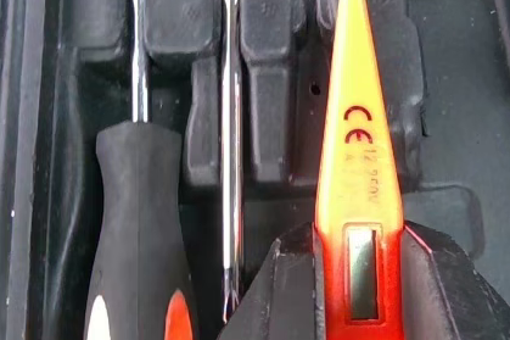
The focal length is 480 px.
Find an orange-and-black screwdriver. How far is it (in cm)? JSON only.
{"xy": [358, 199], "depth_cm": 9.2}
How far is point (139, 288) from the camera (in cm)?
9.8
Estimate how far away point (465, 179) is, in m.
0.125
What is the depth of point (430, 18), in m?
0.133
